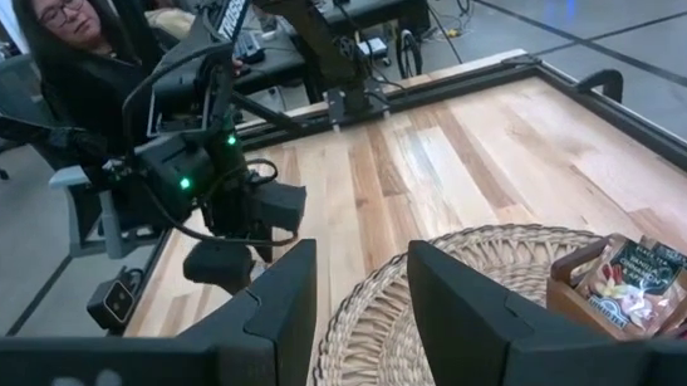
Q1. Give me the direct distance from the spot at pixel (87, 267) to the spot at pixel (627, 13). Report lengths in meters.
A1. 4.40

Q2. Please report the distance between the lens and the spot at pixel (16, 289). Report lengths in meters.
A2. 2.22

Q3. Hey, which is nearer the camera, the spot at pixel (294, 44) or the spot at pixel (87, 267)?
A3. spot at pixel (294, 44)

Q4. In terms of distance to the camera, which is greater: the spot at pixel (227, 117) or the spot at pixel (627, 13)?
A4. spot at pixel (627, 13)

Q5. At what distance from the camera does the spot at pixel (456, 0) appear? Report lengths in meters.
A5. 4.87

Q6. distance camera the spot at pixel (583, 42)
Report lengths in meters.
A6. 3.16

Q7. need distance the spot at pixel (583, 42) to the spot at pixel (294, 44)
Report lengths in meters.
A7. 2.82

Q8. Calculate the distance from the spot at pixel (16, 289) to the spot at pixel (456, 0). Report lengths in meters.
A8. 5.05

